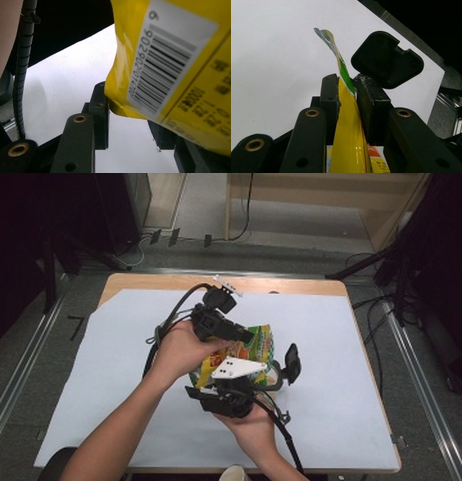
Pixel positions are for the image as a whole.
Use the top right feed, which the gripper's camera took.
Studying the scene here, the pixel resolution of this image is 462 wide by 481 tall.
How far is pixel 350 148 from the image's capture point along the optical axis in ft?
0.27

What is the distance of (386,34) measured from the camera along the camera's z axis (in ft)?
0.59

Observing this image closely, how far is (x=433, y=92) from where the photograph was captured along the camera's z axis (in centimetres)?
41.2

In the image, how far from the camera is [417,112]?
14.73 inches

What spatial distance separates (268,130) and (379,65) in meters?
0.19

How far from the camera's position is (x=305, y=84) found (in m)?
0.29

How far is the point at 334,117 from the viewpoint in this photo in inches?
3.20

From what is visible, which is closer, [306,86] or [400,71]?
[400,71]

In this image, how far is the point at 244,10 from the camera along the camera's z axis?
0.29 metres

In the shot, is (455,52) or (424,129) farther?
(455,52)

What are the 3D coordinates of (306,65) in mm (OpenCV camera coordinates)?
(-78, -41, 307)

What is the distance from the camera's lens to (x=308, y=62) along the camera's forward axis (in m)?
0.31

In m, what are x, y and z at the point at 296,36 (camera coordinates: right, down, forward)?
(-0.101, -0.101, 0.319)

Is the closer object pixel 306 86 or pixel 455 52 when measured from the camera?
pixel 306 86

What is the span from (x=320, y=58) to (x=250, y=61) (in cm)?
12.8

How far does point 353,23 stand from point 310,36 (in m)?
0.12

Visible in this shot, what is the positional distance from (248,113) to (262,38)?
0.14 metres

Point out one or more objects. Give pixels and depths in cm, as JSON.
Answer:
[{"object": "snack bag", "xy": [348, 120], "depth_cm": 9.0}]
